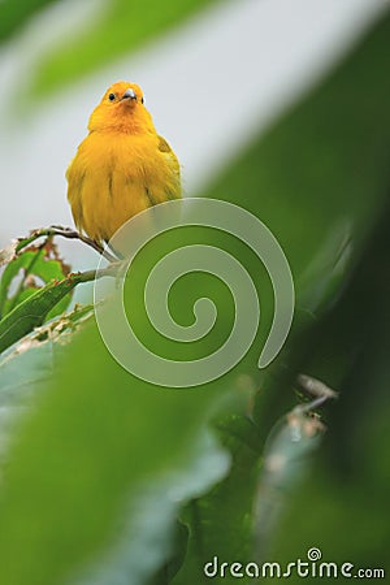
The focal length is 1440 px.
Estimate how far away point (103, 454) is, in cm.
35.9
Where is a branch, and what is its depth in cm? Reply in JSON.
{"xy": [68, 235], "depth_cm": 75.2}
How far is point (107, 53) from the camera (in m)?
0.414
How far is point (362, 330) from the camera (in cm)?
39.2
